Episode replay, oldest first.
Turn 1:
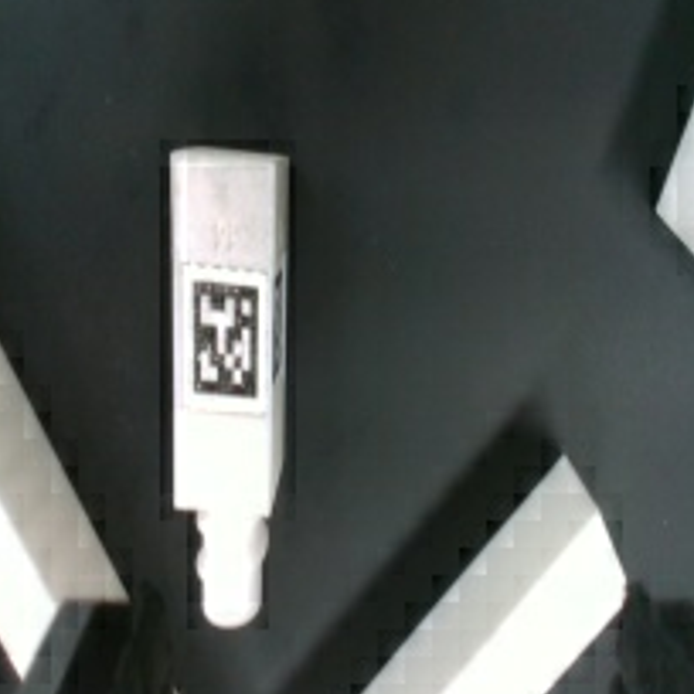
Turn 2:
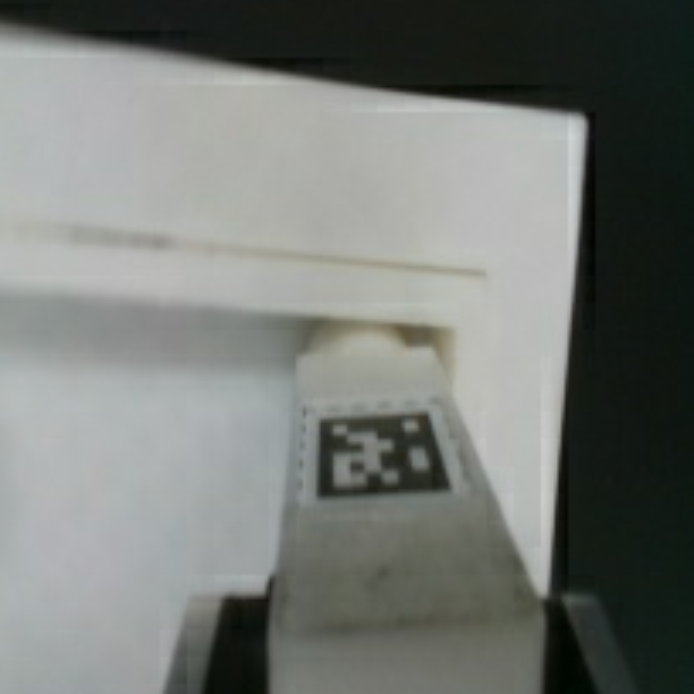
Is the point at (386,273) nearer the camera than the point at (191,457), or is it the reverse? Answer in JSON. {"value": "point at (386,273)"}
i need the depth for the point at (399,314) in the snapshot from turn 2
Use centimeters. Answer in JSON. {"value_cm": 12.0}
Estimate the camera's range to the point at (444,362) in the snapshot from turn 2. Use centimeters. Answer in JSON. {"value_cm": 12.4}
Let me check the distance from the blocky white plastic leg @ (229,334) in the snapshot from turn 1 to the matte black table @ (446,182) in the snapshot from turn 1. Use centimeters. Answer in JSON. {"value_cm": 8.0}
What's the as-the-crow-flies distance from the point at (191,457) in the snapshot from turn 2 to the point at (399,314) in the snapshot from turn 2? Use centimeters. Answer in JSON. {"value_cm": 6.5}
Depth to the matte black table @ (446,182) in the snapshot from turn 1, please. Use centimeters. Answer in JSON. {"value_cm": 18.7}
